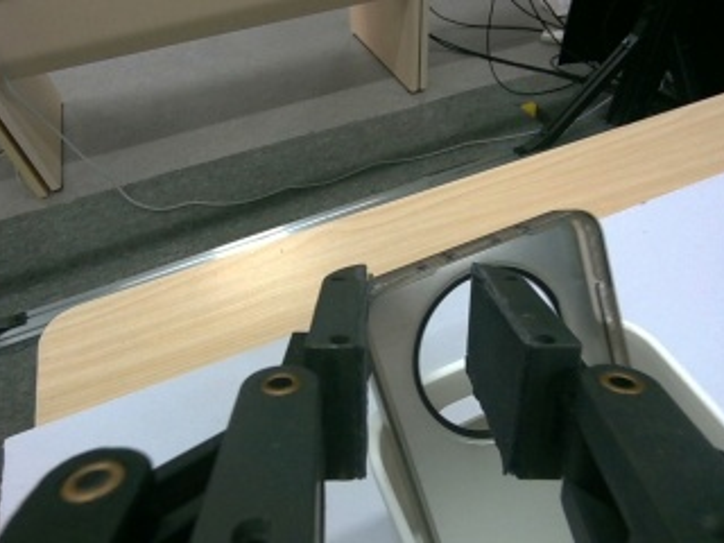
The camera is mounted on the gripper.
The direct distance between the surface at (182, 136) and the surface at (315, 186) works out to fifty-four centimetres.
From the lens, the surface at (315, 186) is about one hundred forty-one centimetres away.
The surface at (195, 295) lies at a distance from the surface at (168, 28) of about one hundred twenty-two centimetres.
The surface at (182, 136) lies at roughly one hundred sixty-three centimetres from the camera.
